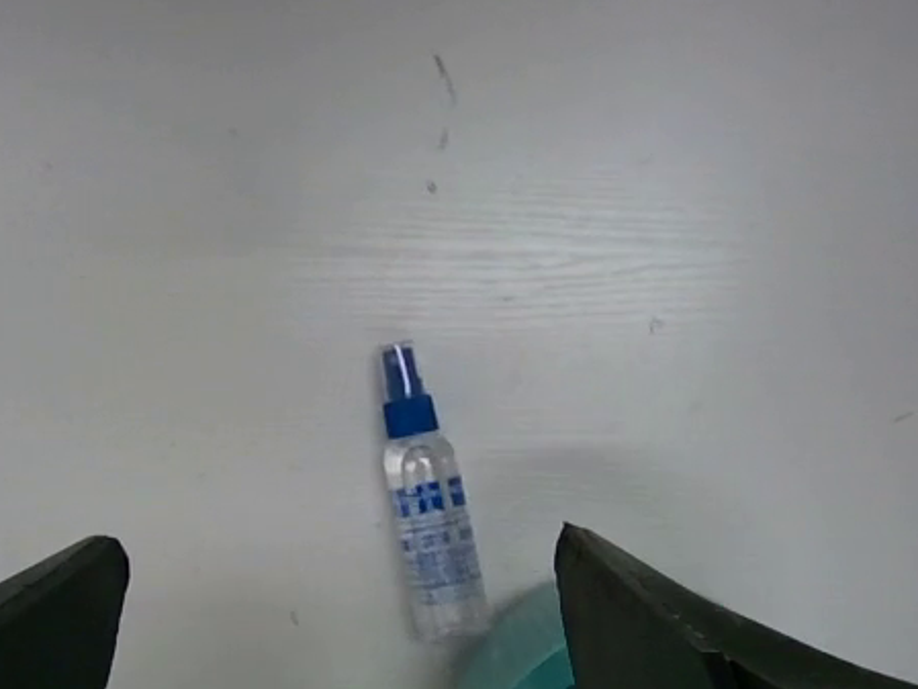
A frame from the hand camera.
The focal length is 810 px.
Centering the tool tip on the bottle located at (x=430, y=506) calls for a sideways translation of 3.4cm right.
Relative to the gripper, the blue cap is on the right.
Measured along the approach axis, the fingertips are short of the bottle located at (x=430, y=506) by 13.4cm.
